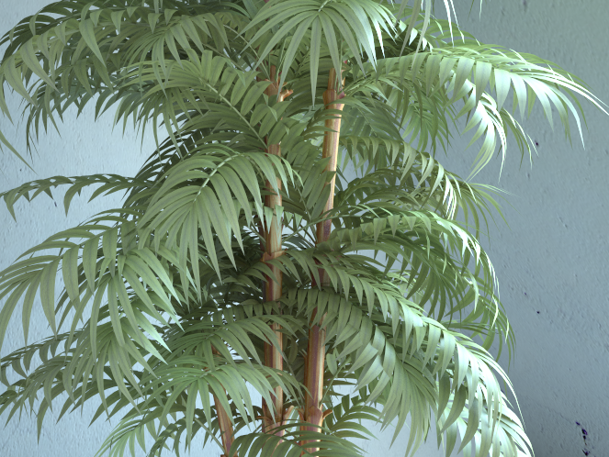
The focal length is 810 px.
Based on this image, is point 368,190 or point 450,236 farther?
point 368,190

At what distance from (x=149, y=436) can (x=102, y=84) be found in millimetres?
988

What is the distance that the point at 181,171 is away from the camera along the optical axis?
1.04m

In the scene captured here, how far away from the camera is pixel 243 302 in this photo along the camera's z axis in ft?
3.92

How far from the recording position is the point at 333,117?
125cm

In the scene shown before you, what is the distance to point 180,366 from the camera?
3.43 ft

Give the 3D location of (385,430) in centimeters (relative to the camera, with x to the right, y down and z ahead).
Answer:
(26, 67, 270)

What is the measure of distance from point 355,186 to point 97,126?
1101 mm

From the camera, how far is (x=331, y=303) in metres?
1.14

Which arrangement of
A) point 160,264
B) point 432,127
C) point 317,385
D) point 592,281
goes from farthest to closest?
point 592,281 → point 432,127 → point 317,385 → point 160,264

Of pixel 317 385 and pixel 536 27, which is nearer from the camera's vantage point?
pixel 317 385

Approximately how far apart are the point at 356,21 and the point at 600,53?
109 cm

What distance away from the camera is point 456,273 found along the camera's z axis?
48.1 inches

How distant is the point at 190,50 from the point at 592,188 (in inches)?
54.0

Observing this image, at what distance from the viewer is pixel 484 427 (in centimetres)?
105

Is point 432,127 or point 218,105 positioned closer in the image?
point 218,105

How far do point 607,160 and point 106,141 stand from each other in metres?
1.30

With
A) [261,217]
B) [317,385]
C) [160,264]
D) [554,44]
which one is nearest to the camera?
[160,264]

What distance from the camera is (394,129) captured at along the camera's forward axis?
4.93 ft

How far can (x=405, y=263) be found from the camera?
136cm

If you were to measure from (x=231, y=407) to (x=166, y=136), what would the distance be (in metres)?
1.20

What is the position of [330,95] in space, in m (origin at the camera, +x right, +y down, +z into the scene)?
(0.04, -0.21, 1.27)

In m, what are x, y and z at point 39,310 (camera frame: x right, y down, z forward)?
(-0.70, 0.22, 2.11)
